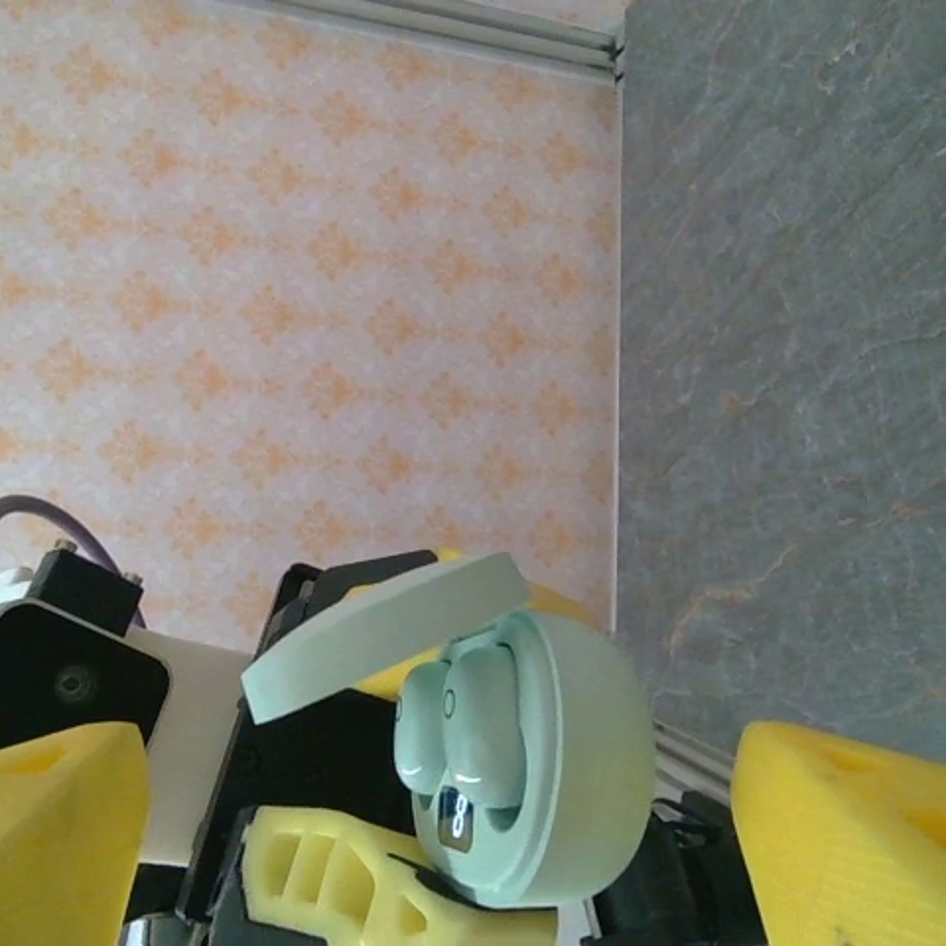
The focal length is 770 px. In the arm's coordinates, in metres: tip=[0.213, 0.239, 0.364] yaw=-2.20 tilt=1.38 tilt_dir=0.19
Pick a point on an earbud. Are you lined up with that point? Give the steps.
Earbud: at (483, 747)
Where the gripper would land if it went straight down: (518, 754)
Error right in the image ~ -0.003 m
Error up in the image ~ 0.001 m
Image right, in the arm's axes = (cos(yaw), sin(yaw)) = (cos(-2.20), sin(-2.20)) = (-0.589, -0.808)
Image up, in the arm's axes = (-sin(yaw), cos(yaw)) = (0.808, -0.589)
Move = error right * image right + error up * image up = -0.003 * (-0.589, -0.808) + 0.001 * (0.808, -0.589) = (0.003, 0.002) m
New position = tip + move = (0.213, 0.239) + (0.003, 0.002) = (0.216, 0.241) m
Distance to move = sqrt(0.003**2 + 0.002**2) = 0.004 m
Lined up (within 0.02 m)? 0.004 < 0.02, so yes
